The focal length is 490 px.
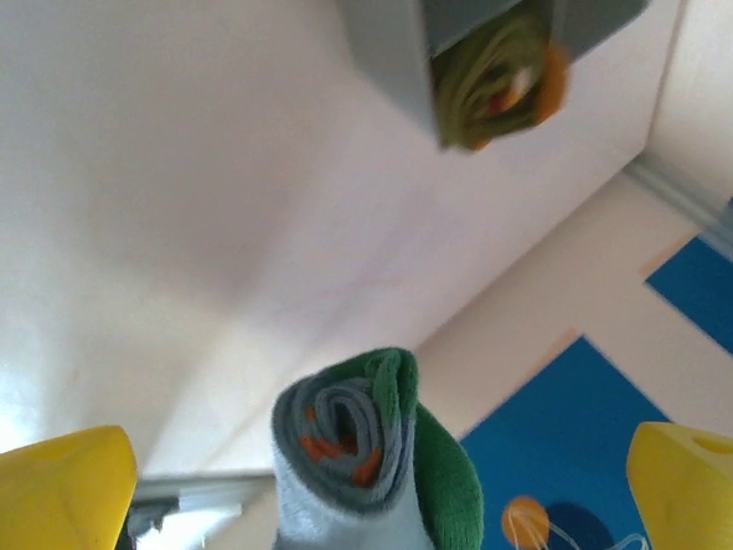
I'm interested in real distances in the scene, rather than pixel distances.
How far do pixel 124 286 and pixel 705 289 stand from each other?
68.9 cm

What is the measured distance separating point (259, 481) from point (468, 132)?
0.636 m

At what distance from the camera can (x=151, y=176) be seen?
260 mm

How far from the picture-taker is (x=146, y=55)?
214 millimetres

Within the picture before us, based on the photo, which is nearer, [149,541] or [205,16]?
[205,16]

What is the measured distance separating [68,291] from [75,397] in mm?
110

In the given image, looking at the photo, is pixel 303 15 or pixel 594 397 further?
pixel 594 397

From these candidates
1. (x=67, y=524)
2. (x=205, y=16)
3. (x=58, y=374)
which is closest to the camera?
(x=67, y=524)

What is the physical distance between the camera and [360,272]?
45.9 centimetres

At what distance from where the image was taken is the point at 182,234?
0.300 meters

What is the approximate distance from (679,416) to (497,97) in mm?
579

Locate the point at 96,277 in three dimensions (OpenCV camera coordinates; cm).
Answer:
(-15.8, 0.1, 28.5)

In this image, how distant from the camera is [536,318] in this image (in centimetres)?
69.9

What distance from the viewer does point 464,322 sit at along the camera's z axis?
72.3 cm

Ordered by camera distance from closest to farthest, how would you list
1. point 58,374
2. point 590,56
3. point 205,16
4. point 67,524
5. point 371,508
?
point 67,524 → point 371,508 → point 205,16 → point 58,374 → point 590,56

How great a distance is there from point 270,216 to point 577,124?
35.3cm

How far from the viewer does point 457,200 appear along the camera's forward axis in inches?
18.46

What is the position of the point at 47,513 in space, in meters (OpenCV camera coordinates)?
(-0.047, 0.035, 0.072)

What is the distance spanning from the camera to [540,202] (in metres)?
0.592

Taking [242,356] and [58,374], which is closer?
[58,374]

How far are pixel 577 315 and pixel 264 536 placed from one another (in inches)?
22.54

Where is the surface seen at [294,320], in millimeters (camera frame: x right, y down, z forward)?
(-66, 42, 452)

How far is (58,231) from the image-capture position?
0.250m
